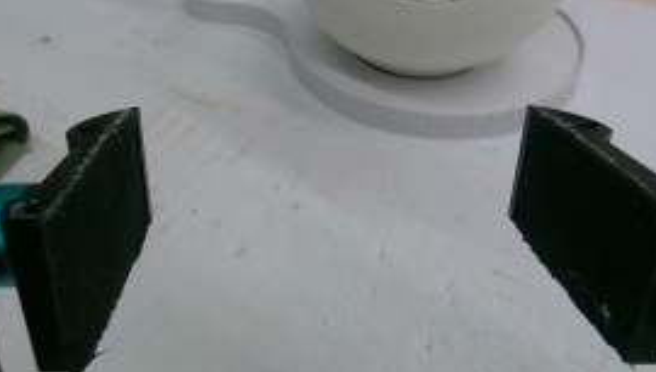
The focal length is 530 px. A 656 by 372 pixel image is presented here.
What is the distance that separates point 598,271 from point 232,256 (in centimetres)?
14.6

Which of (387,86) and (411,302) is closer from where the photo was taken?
(411,302)

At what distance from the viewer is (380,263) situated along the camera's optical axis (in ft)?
0.684

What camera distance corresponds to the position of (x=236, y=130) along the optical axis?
0.265 meters

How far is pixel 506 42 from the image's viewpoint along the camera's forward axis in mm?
244

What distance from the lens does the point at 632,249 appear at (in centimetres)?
8.1

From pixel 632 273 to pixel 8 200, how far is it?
0.310ft

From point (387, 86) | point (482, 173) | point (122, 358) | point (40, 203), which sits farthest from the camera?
point (387, 86)

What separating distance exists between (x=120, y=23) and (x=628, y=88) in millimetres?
310

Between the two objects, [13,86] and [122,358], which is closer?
[122,358]

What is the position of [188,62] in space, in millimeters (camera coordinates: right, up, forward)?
(-84, 74, 310)

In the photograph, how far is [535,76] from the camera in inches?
10.93

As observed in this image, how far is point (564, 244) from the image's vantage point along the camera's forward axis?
9.7cm

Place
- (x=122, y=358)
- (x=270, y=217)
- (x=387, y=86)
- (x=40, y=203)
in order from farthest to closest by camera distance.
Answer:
1. (x=387, y=86)
2. (x=270, y=217)
3. (x=122, y=358)
4. (x=40, y=203)

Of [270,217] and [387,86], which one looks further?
[387,86]

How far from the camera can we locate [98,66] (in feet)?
1.001

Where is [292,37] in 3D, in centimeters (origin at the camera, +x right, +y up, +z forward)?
(-2.1, 8.6, 30.2)

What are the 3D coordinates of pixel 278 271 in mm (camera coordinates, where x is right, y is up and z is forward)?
(-20, -33, 205)

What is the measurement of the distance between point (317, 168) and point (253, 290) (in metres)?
0.070

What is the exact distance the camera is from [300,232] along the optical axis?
219mm

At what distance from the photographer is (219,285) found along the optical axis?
199mm

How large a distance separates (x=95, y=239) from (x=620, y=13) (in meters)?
0.373

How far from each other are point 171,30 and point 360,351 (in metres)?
0.248
